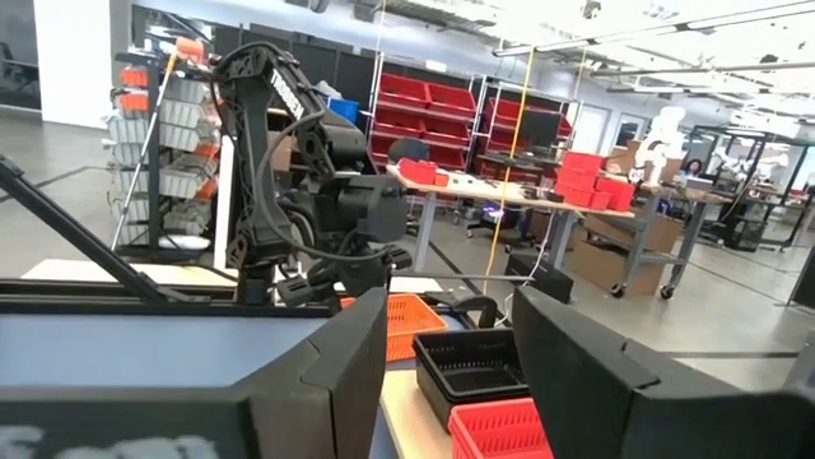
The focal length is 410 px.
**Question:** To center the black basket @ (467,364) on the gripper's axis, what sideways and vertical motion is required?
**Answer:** 6.1 centimeters right / 27.7 centimeters down

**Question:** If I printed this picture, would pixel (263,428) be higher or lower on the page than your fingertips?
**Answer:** Lower

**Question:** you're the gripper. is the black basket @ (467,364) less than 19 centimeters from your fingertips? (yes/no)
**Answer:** No

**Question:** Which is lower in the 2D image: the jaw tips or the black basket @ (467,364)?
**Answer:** The black basket @ (467,364)

